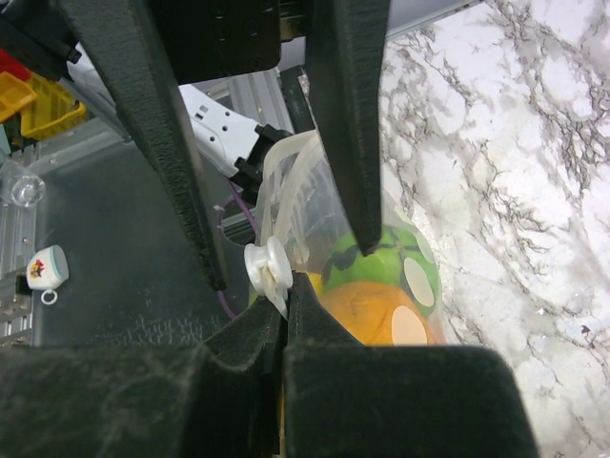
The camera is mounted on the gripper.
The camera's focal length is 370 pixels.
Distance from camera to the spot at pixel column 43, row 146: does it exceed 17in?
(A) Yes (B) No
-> (A)
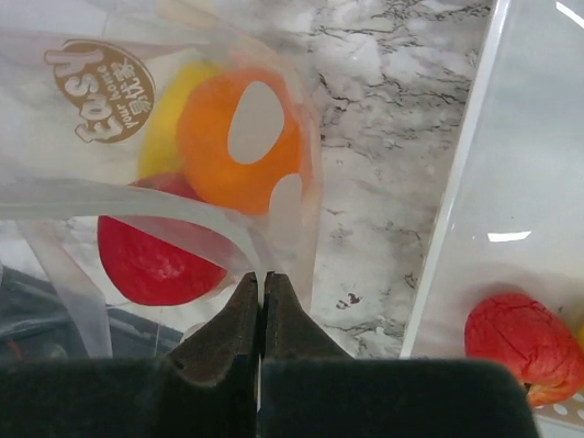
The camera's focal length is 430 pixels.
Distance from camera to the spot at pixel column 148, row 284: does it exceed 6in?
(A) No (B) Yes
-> (B)
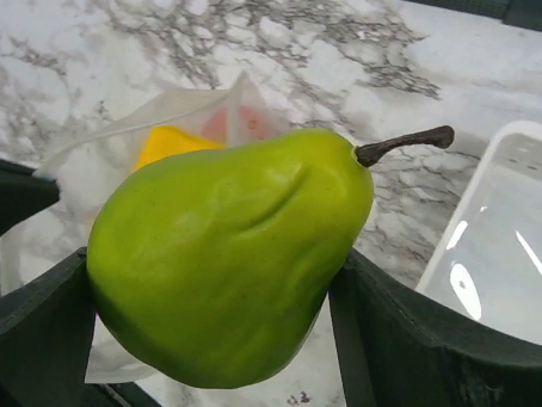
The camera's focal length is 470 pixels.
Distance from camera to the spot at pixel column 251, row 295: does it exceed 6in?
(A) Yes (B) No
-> (B)
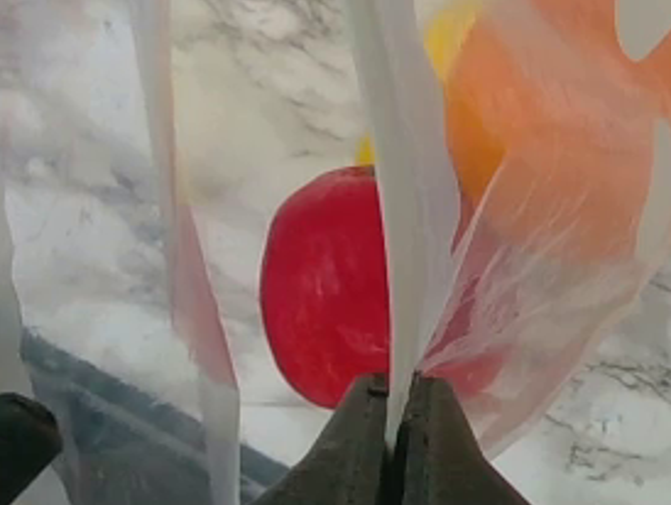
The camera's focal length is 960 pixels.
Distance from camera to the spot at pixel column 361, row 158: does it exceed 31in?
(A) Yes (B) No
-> (B)
